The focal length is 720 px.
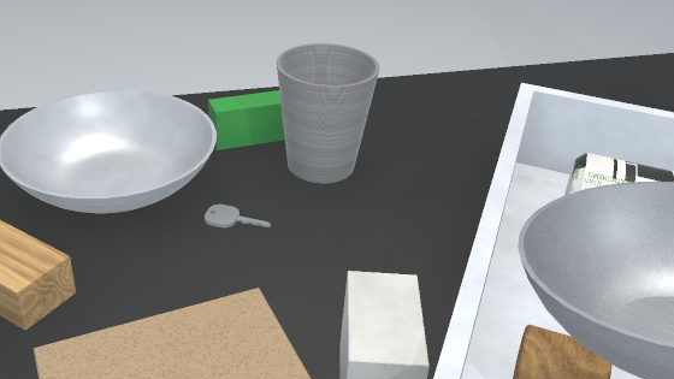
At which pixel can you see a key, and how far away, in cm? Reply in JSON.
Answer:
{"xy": [229, 217], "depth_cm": 55.5}

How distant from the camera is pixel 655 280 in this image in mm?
467

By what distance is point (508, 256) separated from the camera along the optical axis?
21.28 inches

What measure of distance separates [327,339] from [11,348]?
0.642 ft

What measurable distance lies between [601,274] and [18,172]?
42.7 centimetres

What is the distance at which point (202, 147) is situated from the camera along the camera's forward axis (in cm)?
59.0

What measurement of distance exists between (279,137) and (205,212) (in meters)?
0.128

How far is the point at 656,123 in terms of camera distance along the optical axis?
0.594m

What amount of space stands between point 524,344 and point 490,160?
0.269 m

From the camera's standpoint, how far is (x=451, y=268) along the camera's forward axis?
0.529 meters

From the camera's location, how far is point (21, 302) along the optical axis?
0.436 metres

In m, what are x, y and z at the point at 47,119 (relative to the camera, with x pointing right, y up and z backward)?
(-0.247, 0.060, -0.601)

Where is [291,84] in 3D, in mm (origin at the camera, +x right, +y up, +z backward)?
(-35, 82, -555)

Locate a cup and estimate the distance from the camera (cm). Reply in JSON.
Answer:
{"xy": [324, 110], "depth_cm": 55.8}

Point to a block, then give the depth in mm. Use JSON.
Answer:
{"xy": [7, 271], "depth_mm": 445}

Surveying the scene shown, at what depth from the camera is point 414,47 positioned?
2664mm

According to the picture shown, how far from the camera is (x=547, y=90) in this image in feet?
2.016
